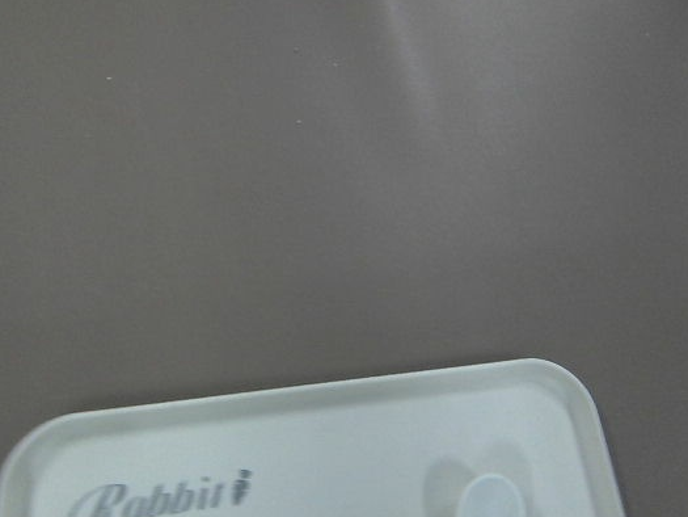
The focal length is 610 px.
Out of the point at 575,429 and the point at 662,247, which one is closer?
the point at 575,429

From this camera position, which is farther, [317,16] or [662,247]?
[317,16]

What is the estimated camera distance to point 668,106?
1.462 ft

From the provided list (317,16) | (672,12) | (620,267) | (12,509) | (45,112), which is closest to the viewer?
(12,509)

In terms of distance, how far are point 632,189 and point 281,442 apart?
0.929 feet

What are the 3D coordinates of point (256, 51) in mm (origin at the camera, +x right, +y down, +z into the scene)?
(-59, -138, 406)

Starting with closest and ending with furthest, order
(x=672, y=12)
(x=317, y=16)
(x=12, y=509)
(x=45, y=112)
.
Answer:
(x=12, y=509) < (x=45, y=112) < (x=317, y=16) < (x=672, y=12)

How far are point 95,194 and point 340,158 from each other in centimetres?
14.9

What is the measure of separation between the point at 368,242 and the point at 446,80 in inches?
5.40

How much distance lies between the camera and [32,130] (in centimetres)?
36.0

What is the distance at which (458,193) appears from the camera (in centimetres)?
39.0

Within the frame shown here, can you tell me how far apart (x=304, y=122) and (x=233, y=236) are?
92 mm

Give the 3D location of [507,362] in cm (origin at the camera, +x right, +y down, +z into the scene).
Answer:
(9.1, 5.8, 34.3)

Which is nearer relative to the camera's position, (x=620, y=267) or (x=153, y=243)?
(x=153, y=243)

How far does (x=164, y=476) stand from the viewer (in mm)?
301

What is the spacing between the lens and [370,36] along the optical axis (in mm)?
427

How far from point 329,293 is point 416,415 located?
8.3 cm

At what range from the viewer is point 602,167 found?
416 millimetres

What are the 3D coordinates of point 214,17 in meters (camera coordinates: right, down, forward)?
(-0.088, -0.163, 0.412)

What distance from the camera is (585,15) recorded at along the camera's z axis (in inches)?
18.39

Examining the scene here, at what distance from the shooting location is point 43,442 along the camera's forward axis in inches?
11.54

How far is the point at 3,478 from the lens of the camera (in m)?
0.281

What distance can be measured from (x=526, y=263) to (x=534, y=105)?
0.120 m
